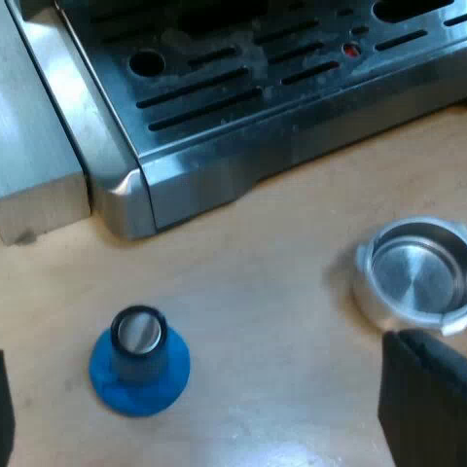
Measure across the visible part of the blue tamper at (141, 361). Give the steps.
Real size ≈ 5.0 cm
Edge pixels: (103, 400), (173, 329)
Size in the image = √((173 − 103)² + (400 − 329)²) = 100 px
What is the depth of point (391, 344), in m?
0.116
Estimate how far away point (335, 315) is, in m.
0.327
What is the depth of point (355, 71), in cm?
32.9
